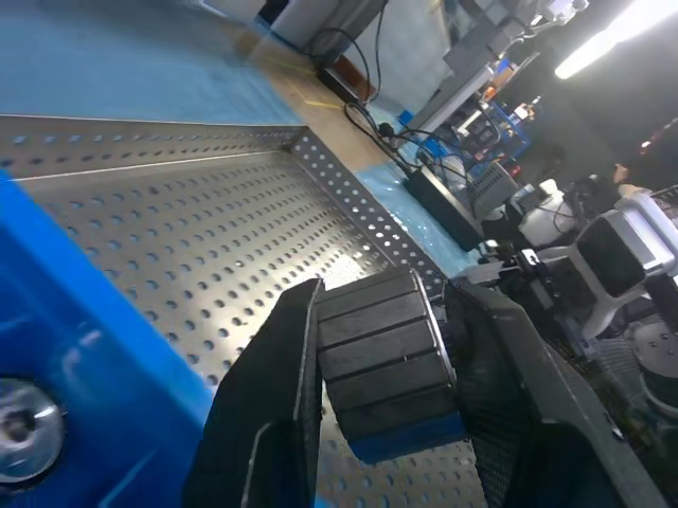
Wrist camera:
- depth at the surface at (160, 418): 12.4 cm.
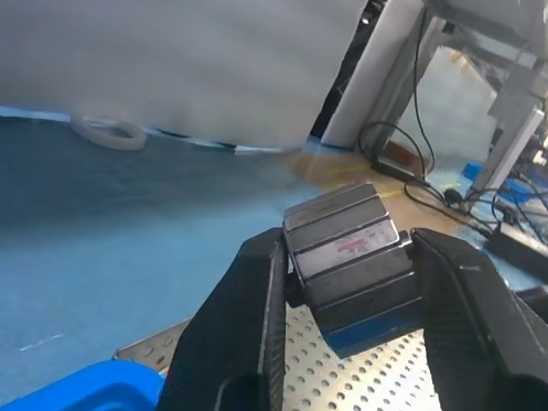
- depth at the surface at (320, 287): 9.2 cm.
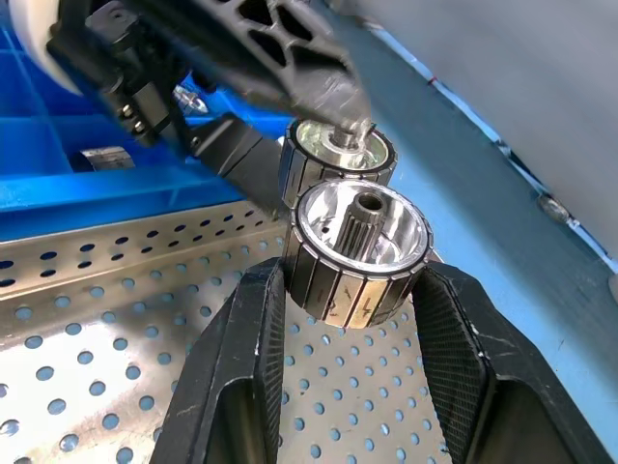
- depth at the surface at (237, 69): 8.1 cm.
